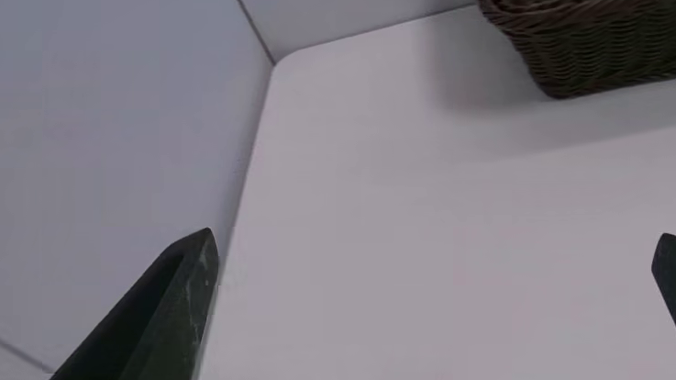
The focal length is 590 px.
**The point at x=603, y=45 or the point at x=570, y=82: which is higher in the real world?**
The point at x=603, y=45

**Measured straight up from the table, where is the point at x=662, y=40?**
4.4 centimeters

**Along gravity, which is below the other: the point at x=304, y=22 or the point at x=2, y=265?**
The point at x=304, y=22

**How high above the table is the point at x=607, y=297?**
0.0 centimeters

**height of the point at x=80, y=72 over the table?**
16.5 centimeters

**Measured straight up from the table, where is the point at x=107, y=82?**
14.6 centimeters

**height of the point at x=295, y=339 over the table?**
0.0 centimeters

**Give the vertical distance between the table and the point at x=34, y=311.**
12.4 centimeters

